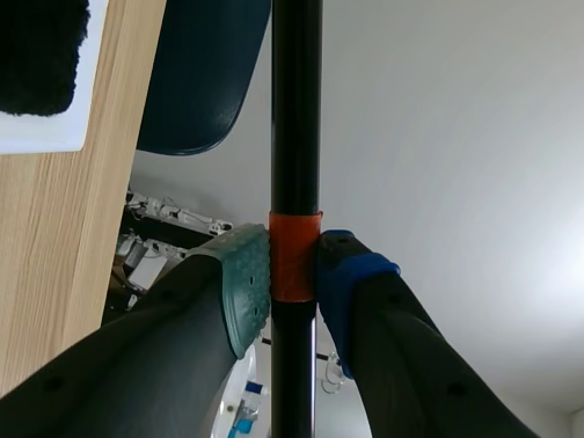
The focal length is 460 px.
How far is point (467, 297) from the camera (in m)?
1.892
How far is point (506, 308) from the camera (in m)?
1.904
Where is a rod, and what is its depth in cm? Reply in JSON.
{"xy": [296, 108], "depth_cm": 11.2}
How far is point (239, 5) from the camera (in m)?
0.531
